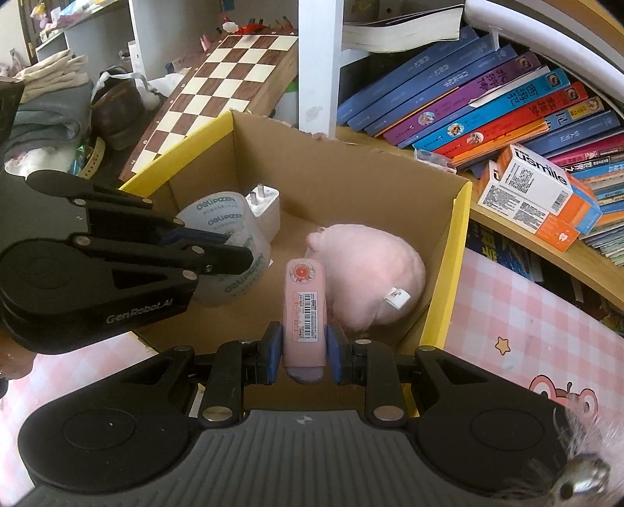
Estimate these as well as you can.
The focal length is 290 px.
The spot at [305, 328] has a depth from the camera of 14.2 cm.
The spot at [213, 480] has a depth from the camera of 3.7 cm.
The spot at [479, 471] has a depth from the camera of 3.4 cm.
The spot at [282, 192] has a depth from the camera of 31.1 cm.
